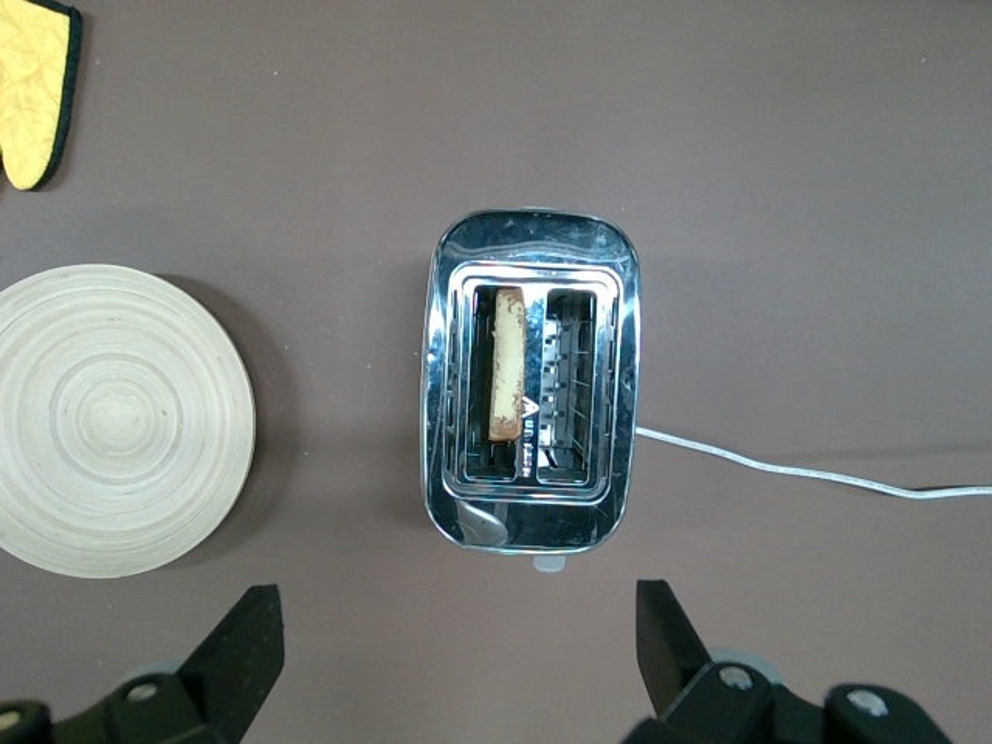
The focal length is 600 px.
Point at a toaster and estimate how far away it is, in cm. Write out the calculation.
Pixel: (532, 248)
Edge pixels: (523, 553), (537, 209)
Size in pixels = √((537 − 523)² + (553 − 209)²) = 344 px
Actual size ≈ 24.6 cm
Depth = focal length × actual size / size in pixels = 600 × 24.6 / 344 = 42.9 cm
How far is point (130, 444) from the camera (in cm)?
59.6
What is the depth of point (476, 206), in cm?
59.7
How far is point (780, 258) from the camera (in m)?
0.600
